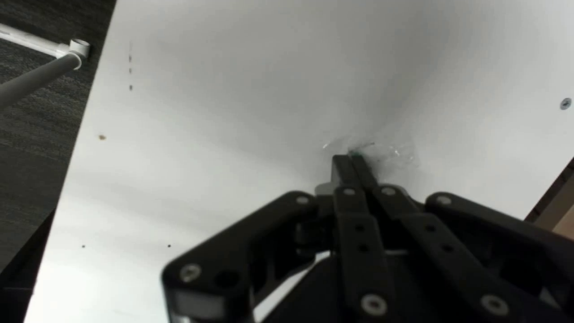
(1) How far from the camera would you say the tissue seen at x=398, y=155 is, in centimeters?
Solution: 19.8 cm, roughly.
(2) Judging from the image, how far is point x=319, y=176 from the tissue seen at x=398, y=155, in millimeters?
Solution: roughly 50 mm
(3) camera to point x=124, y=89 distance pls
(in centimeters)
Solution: Maybe 15.2 cm.
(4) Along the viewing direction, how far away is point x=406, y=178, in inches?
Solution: It's 8.1 in away.
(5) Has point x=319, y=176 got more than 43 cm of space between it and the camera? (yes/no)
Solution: No.
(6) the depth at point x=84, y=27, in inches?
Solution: Roughly 32.0 in.
